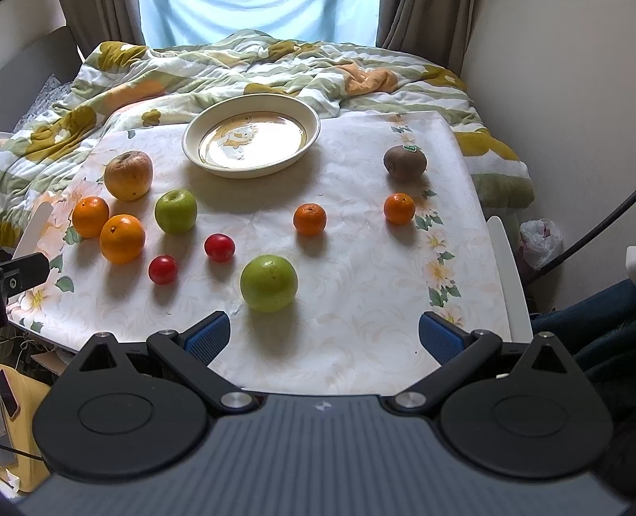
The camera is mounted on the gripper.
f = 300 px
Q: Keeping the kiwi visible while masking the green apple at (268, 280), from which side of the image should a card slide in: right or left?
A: left
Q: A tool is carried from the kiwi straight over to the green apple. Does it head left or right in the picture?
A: left
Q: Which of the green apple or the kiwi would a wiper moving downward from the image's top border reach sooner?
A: the kiwi
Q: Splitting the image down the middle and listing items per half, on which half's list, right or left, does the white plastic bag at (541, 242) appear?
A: right
